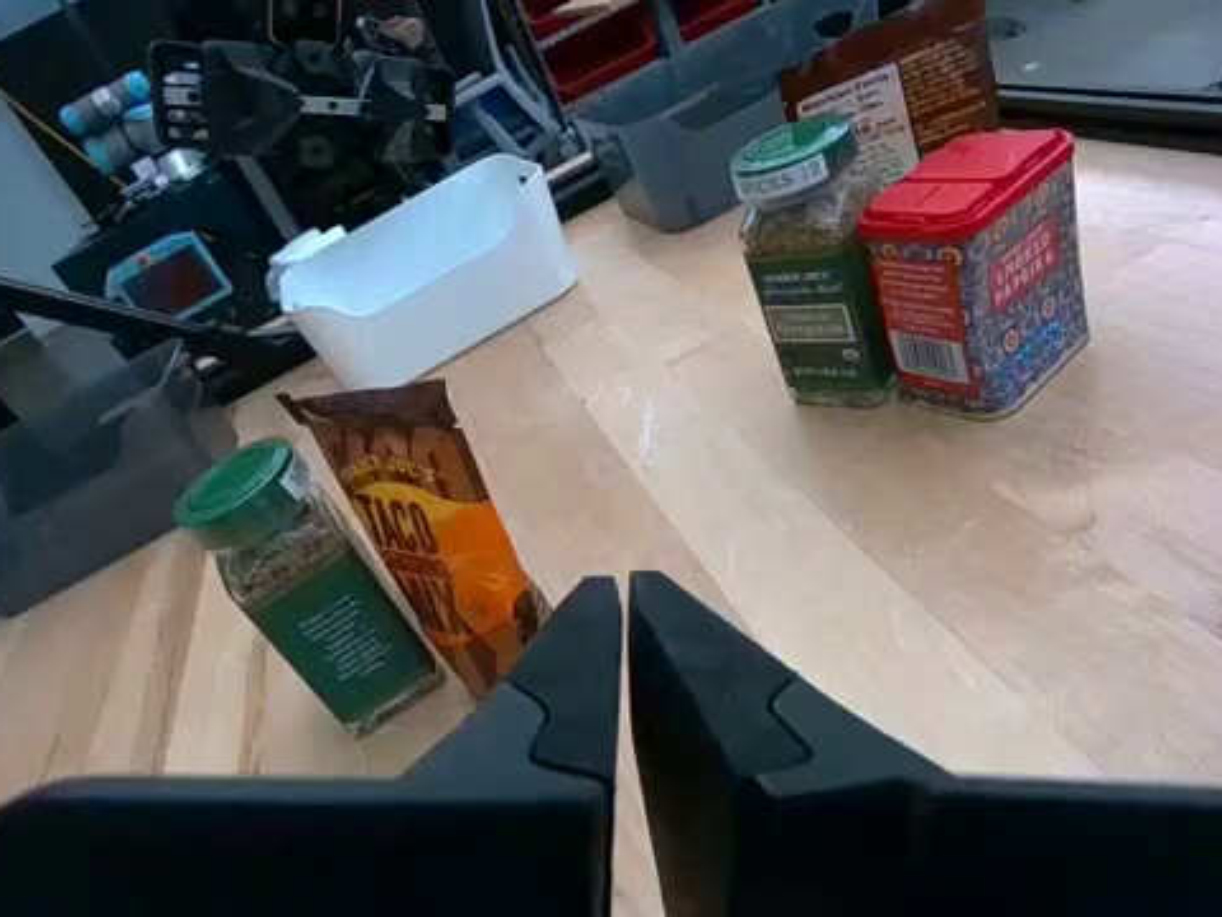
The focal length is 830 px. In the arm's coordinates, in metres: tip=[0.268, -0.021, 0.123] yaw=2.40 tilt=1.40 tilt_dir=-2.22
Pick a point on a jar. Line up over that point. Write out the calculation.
Jar: at (306, 592)
Where the gripper would land: below the picture
Offset right in the picture ≈ -0.128 m
Offset up in the picture ≈ 0.128 m
Picture right, in the arm's axes = (cos(yaw), sin(yaw)) = (cos(2.40), sin(2.40)) = (-0.737, 0.675)
Picture up, in the arm's axes = (-sin(yaw), cos(yaw)) = (-0.675, -0.737)
Move = offset right · picture right + offset up · picture up = -0.128 · (-0.737, 0.675) + 0.128 · (-0.675, -0.737) = (0.008, -0.181) m
New position = tip + move = (0.268, -0.021) + (0.008, -0.181) = (0.276, -0.202) m
Distance to move = √(0.008² + (-0.181)²) = 0.181 m
Lined up before the move (within 0.02 m)? 0.181 ≥ 0.02, so no
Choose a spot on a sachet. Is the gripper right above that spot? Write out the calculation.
Sachet: at (423, 531)
Where the gripper would land: below the picture
Offset right in the picture ≈ -0.078 m
Offset up in the picture ≈ 0.124 m
Picture right, in the arm's axes = (cos(yaw), sin(yaw)) = (cos(2.40), sin(2.40)) = (-0.737, 0.675)
Picture up, in the arm's axes = (-sin(yaw), cos(yaw)) = (-0.675, -0.737)
Move = offset right · picture right + offset up · picture up = -0.078 · (-0.737, 0.675) + 0.124 · (-0.675, -0.737) = (-0.026, -0.144) m
New position = tip + move = (0.268, -0.021) + (-0.026, -0.144) = (0.242, -0.165) m
Distance to move = √((-0.026)² + (-0.144)²) = 0.146 m
Lined up (within 0.02 m)? 0.146 ≥ 0.02, so no
